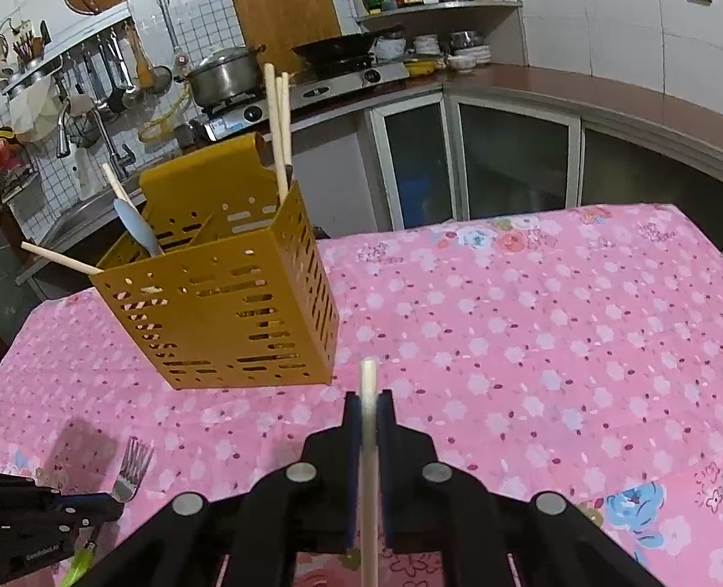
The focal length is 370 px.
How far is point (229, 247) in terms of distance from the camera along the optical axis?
194 millimetres

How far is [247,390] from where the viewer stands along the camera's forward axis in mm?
274

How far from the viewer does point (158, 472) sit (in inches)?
8.76

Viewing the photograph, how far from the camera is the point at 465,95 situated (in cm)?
106.5

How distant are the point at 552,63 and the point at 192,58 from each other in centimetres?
149.0

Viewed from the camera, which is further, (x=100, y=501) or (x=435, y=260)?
(x=435, y=260)

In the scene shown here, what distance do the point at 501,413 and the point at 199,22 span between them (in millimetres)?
1633

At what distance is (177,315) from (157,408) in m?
0.105

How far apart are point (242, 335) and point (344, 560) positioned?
0.157 meters

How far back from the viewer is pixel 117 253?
0.243 metres

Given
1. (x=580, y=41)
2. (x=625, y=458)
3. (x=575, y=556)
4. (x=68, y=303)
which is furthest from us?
(x=580, y=41)

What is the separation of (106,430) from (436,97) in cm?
130.1

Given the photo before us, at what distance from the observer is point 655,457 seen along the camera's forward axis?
157 millimetres

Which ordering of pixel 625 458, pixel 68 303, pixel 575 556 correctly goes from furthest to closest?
pixel 68 303
pixel 625 458
pixel 575 556

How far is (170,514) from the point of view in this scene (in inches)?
2.10

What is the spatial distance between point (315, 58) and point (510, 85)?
0.679m

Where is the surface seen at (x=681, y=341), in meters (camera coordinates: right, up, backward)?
(0.257, -0.036, -0.211)

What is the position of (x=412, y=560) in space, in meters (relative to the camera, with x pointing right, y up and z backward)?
(0.027, -0.141, -0.156)

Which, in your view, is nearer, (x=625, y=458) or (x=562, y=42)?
(x=625, y=458)

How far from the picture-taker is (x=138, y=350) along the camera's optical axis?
0.339 metres

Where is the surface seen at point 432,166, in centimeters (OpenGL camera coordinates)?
(26.3, 47.2, -130.1)

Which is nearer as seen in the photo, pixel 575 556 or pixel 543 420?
pixel 575 556

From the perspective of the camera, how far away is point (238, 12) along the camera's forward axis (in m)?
1.119
